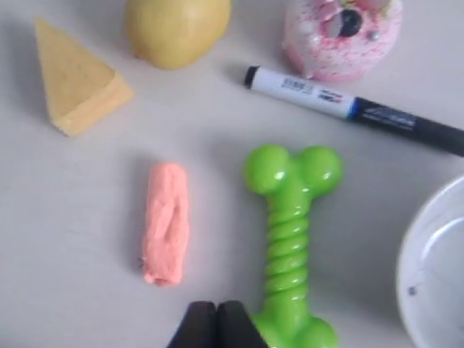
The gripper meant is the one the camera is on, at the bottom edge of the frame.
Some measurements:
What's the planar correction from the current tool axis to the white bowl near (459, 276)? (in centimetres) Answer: right 14.6 centimetres; down 6.6 centimetres
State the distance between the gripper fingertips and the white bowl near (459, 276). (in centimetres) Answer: 21.9 centimetres
